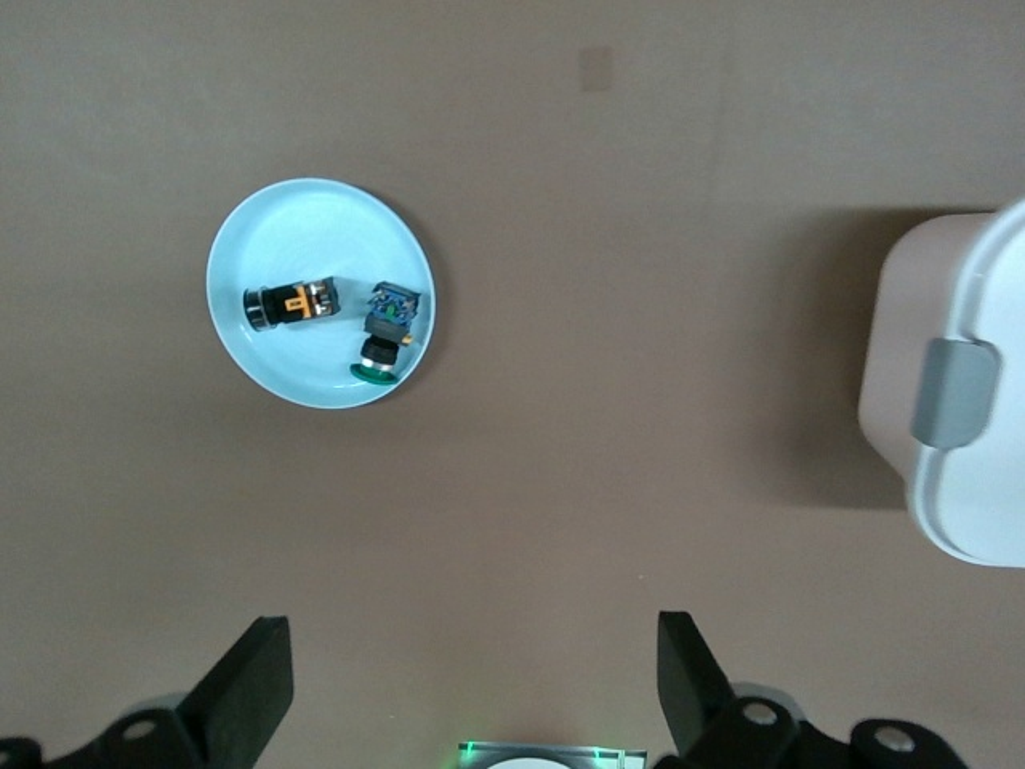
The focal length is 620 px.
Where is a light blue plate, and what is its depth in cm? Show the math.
Pixel: (297, 231)
Edge pixels: (321, 180), (321, 407)
Apparent size = 407 - 180 = 227 px
Physical size ~ 18.4 cm
Depth = focal length * physical size / apparent size = 620 * 18.4 / 227 = 50.3 cm
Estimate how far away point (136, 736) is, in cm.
10.1
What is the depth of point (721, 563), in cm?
57.3
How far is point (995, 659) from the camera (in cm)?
59.1
